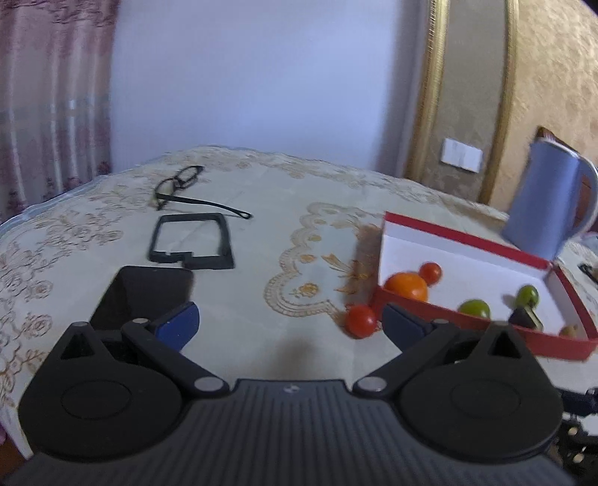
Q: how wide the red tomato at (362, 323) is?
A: 1.0 in
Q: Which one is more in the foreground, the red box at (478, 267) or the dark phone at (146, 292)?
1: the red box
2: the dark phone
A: 2
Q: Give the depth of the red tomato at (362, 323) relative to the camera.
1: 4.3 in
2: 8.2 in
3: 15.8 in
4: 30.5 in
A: 2
